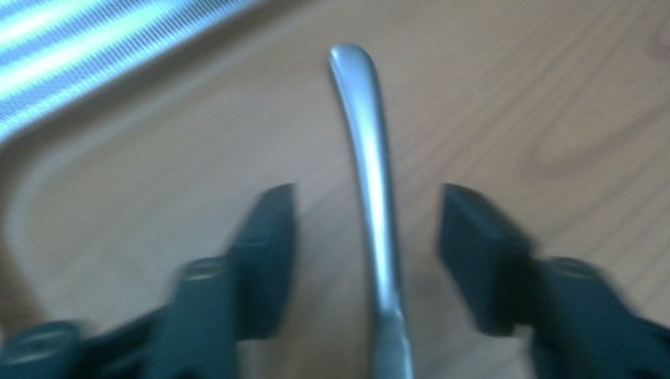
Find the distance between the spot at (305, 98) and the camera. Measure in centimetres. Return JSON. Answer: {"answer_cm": 13.7}
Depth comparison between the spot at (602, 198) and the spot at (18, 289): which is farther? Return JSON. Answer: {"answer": "spot at (602, 198)"}
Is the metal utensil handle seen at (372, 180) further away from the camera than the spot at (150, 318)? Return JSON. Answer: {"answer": true}
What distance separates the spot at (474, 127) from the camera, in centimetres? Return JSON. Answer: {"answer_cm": 14.0}
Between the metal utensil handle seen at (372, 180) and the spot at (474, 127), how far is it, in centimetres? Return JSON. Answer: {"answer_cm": 5.1}
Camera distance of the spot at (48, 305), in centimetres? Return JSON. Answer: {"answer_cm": 10.6}
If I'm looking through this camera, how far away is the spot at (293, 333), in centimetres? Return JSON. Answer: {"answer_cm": 11.0}
